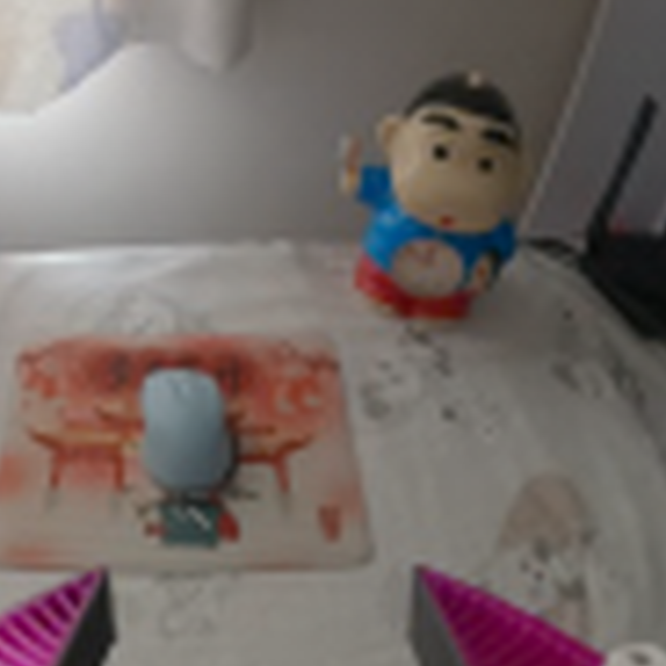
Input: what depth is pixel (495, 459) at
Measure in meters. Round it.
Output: Somewhere near 0.49 meters.
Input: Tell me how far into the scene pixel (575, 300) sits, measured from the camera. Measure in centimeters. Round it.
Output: 66 centimeters or so.
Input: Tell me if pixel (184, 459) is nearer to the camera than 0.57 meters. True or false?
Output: True
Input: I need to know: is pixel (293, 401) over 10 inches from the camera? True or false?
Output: True
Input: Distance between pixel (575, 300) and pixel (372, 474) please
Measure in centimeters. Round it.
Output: ~33 centimeters
